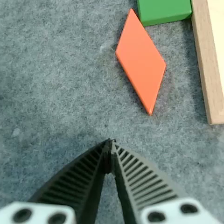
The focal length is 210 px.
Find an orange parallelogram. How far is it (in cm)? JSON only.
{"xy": [141, 67], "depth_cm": 13.6}
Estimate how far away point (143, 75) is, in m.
0.135
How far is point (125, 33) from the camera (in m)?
0.141
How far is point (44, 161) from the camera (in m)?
0.145
